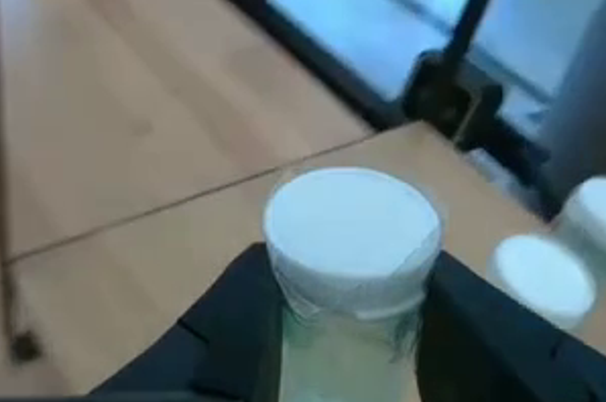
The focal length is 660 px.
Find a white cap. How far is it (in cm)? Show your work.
Position in the image: (352, 222)
Edges: (264, 213), (431, 265)
Apparent span = √((431 − 264)² + (265 − 213)²) = 175 px
Actual span ≈ 2.5 cm
Depth = focal length × actual span ÷ apparent span = 660 × 2.5 ÷ 175 = 9.4 cm
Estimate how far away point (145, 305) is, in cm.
20.8
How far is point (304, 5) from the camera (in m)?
2.420
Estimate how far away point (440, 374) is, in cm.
9.0
